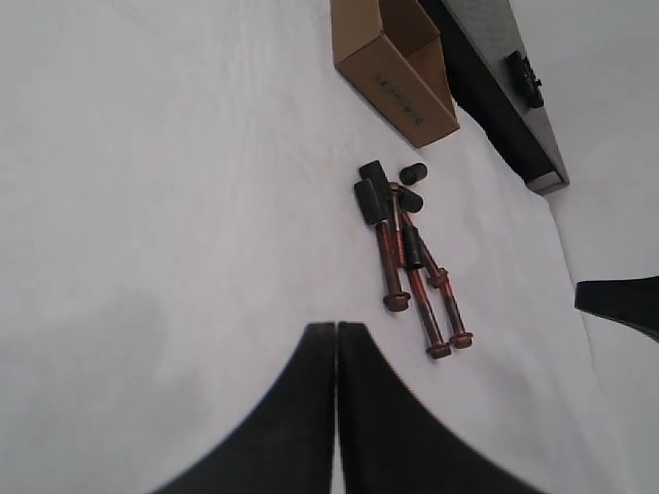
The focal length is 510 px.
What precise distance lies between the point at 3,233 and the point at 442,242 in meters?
0.394

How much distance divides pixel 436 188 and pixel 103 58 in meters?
0.374

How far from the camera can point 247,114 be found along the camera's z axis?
316mm

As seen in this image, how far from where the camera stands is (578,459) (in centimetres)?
58.8

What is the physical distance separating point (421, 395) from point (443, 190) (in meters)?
0.257

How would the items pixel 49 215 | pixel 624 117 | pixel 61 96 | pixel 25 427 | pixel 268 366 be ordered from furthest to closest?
pixel 624 117 > pixel 268 366 > pixel 61 96 > pixel 49 215 > pixel 25 427

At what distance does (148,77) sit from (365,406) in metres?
0.228

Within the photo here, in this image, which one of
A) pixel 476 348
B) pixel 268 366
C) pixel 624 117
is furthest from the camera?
pixel 624 117

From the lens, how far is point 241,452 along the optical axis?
0.068 meters

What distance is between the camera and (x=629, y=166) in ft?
3.068

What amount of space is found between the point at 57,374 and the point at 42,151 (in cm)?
8.5

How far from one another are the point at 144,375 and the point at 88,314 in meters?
0.032

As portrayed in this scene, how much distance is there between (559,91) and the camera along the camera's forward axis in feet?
3.602

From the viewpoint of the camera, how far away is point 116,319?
0.198 metres

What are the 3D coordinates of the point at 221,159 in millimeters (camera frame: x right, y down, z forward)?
(-60, -37, 281)

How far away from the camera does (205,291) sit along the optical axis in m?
0.238

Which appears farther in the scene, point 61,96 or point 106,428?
point 61,96

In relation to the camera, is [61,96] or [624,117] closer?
[61,96]

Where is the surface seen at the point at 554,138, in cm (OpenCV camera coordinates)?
(45.2, -17.5, 103.4)

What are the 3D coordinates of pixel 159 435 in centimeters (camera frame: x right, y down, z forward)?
(-6.5, 8.0, 19.5)

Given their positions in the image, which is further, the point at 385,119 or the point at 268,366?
the point at 385,119

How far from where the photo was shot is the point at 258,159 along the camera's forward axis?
1.010 feet

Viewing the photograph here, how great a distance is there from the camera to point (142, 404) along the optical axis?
19.4cm
